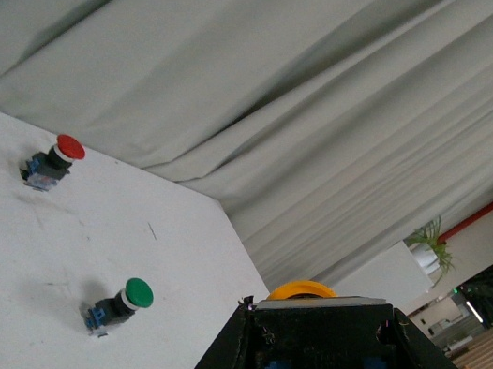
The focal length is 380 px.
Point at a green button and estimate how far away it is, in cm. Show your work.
Location: (138, 291)
Edges: (127, 281), (150, 304)
Size in the image = √((150 − 127)² + (304 − 281)²) = 33 px
Physical size ≈ 3.7 cm
Depth = focal length × physical size ÷ size in the image = 380 × 3.7 ÷ 33 = 42.6 cm
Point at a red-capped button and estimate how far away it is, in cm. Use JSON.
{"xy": [69, 146], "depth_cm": 46.6}
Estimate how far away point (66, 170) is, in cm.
48.2
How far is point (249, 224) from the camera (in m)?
1.10
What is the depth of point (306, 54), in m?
0.68
